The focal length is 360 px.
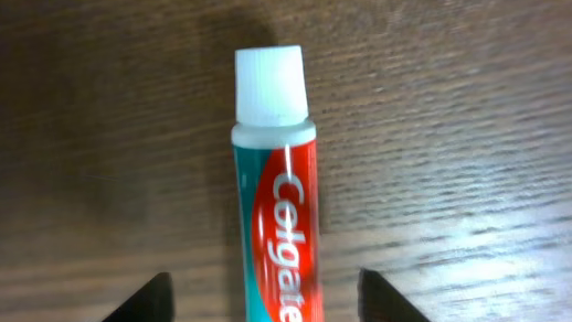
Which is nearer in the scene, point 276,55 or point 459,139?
point 276,55

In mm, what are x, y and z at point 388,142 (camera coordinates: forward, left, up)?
(111, -31, 6)

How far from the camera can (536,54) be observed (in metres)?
0.105

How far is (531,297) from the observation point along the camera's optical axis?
0.413ft

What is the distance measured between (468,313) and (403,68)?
0.286 feet

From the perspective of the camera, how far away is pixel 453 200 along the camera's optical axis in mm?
116

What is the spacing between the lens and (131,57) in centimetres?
10.3

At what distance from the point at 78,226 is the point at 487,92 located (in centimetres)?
13.6

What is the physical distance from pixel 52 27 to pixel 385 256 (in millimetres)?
126

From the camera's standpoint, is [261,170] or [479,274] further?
[479,274]

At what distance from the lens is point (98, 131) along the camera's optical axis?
0.109 m

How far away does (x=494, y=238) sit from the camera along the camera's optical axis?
12.0 centimetres

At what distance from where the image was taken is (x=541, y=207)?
0.385 ft

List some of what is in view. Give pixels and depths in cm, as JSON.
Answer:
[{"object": "tube", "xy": [278, 217], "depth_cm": 9.4}]

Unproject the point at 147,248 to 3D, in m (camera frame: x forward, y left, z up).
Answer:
(0.120, 0.048, -0.030)

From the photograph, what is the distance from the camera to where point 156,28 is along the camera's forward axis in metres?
0.101

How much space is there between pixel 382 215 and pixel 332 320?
43 mm
